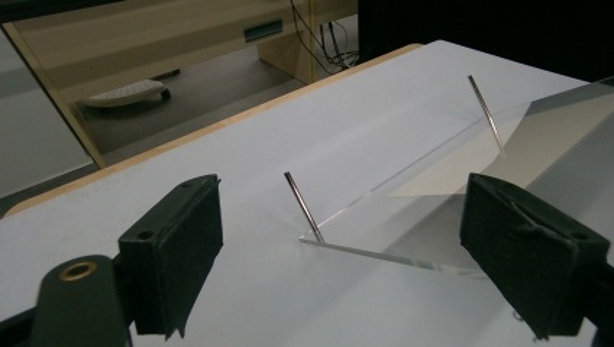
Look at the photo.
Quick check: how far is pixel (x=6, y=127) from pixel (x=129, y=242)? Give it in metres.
about 1.395 metres
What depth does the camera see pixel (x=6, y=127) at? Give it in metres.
about 1.048 metres
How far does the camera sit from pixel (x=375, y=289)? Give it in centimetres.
about 26.7 centimetres
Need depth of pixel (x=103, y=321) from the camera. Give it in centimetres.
about 4.9 centimetres
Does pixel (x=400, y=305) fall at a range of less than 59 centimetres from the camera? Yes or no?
yes
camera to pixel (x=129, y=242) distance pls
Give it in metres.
about 0.063 metres
